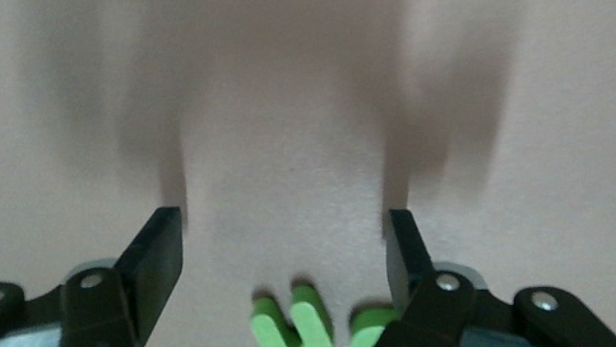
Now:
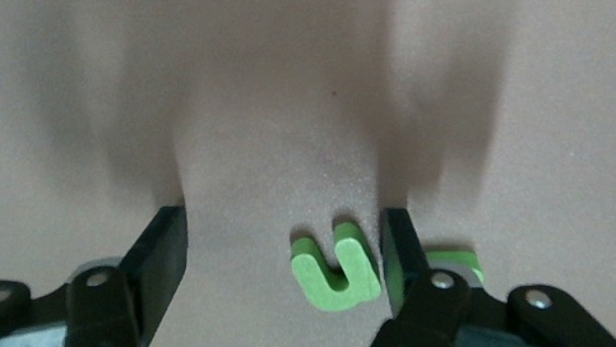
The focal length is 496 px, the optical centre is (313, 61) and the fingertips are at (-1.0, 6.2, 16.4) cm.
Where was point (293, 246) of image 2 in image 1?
[254, 305]
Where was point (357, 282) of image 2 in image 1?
[311, 343]
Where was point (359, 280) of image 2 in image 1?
[312, 341]
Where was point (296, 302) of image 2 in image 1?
out of view
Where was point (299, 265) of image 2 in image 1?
[257, 325]
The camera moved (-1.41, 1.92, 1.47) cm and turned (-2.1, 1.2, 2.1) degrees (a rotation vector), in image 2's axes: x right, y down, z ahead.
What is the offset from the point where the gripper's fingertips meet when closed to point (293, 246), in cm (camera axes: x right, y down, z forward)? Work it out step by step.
Same point in image 1: (254, 305)
Lens distortion: small
Without the rotation = (254, 305) rotated by (2.1, -1.2, -2.1) degrees = (253, 286)
Disparity in x = 253 - 293 = -40 px
Pixels from centre = 253 - 313 = -60 px
Depth = (focal length * move right - pixels from centre * move ahead) / disparity = (496 * (-1.41) - (-60) * 1.47) / (-40) = (-699.36 - (-88.2)) / (-40) = -611.16 / (-40) = 15.3 cm
Right of the camera = (x - centre x) * depth / focal length = (293 - 313) * 15.3 / 496 = -0.6 cm
Down from the camera = (y - centre y) * depth / focal length = (246 - 61) * 15.3 / 496 = 5.7 cm
From the fingertips = (right, down, depth) - fingertips = (-0.6, 5.7, 15.3) - (-1.0, 6.2, 16.4) = (0.4, -0.5, -1.1) cm
Is that point where the fingertips would close? yes
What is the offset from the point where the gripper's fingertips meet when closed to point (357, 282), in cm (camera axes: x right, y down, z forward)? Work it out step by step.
Same point in image 1: (311, 343)
Lens distortion: small
Without the rotation = (311, 343) rotated by (2.1, -1.2, -2.1) degrees = (311, 320)
Disparity in x = 311 - 357 = -46 px
Pixels from centre = 311 - 313 = -2 px
Depth = (focal length * move right - pixels from centre * move ahead) / disparity = (496 * (-1.41) - (-2) * 1.47) / (-46) = (-699.36 - (-2.94)) / (-46) = -696.42 / (-46) = 15.1 cm
Right of the camera = (x - centre x) * depth / focal length = (357 - 313) * 15.1 / 496 = 1.3 cm
Down from the camera = (y - centre y) * depth / focal length = (282 - 61) * 15.1 / 496 = 6.7 cm
From the fingertips = (right, down, depth) - fingertips = (1.3, 6.7, 15.1) - (-1.0, 6.2, 16.4) = (2.3, 0.5, -1.3) cm
Is that point where the fingertips would close? maybe
